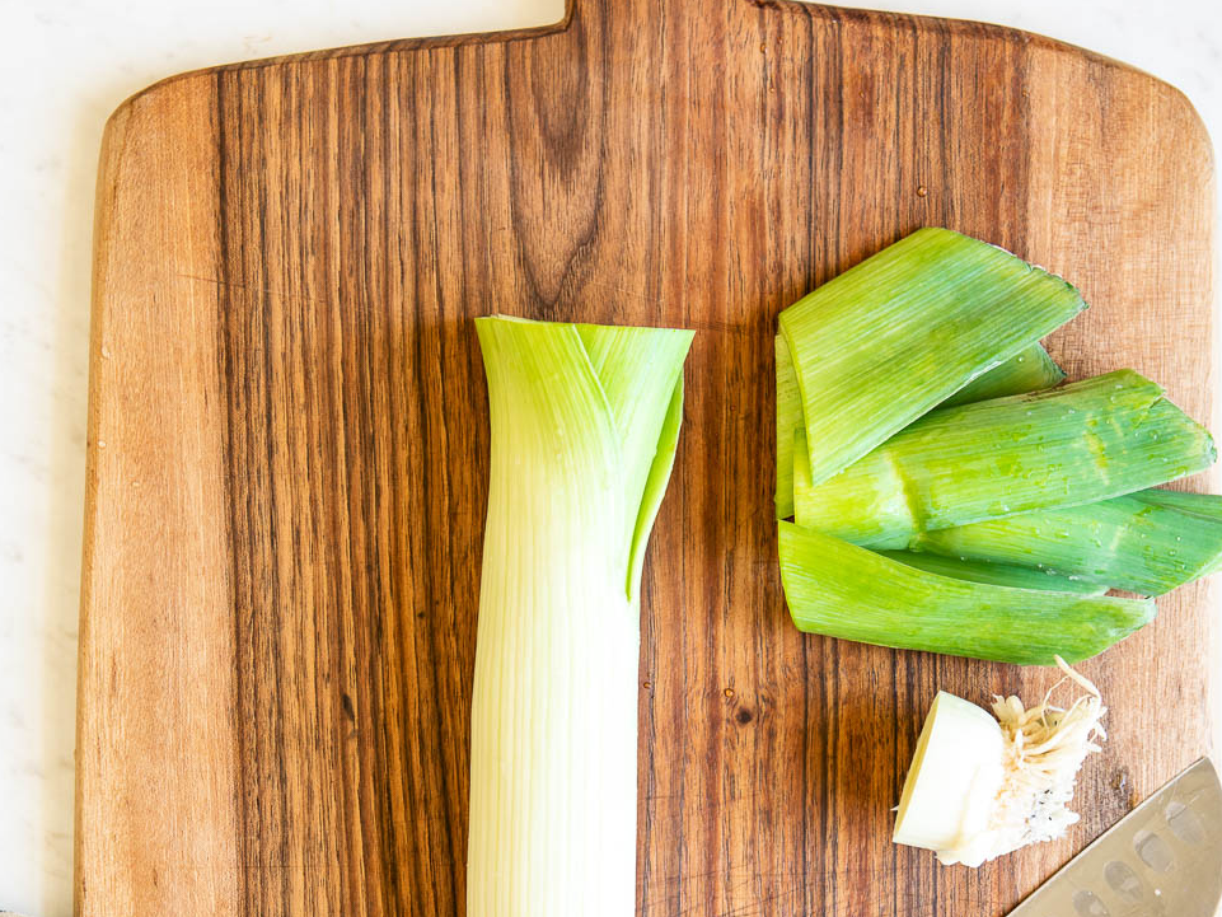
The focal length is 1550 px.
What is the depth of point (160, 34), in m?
0.433
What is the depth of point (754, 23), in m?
0.417
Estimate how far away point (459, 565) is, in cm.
41.3
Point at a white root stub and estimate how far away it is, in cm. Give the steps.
Position in the image: (997, 773)
Opposite edges: (897, 841), (1100, 700)
Size in pixels = sqrt((1100 - 897)**2 + (841 - 700)**2) = 247 px
Physical size ~ 6.4 cm
Depth = focal length * physical size / size in pixels = 1550 * 6.4 / 247 = 40.2 cm
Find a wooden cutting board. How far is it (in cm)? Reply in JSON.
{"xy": [752, 726], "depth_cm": 41.4}
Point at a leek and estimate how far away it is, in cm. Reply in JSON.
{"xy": [563, 739], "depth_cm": 38.3}
